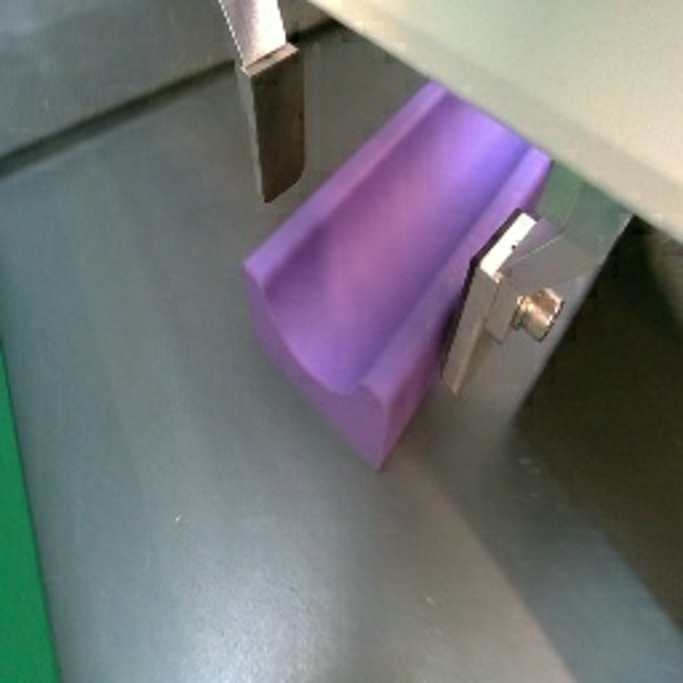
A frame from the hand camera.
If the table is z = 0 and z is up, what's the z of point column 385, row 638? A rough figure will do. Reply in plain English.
It's 0 cm up.
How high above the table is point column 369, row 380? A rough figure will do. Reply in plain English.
It's 3 cm up.
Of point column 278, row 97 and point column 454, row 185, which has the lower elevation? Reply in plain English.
It's point column 454, row 185.
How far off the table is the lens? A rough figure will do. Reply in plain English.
The camera is at 13 cm.
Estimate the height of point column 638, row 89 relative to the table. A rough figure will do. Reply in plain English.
It's 10 cm up.
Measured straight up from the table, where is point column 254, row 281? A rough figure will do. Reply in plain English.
Its height is 3 cm.
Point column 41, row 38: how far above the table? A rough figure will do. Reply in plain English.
It's 3 cm up.
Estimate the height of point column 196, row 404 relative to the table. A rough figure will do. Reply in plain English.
Its height is 0 cm.
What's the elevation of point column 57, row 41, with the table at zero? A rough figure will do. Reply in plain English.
It's 3 cm up.
